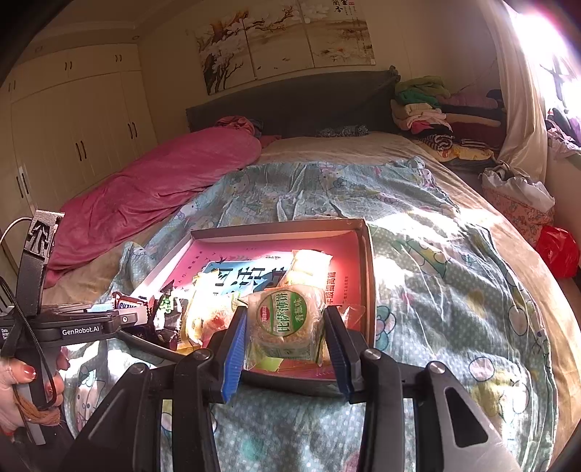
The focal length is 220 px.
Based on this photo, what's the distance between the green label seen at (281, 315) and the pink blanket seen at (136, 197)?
About 706 mm, straight-line.

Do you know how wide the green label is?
Something like 23 mm.

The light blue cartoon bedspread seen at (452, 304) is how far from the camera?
177 mm or so.

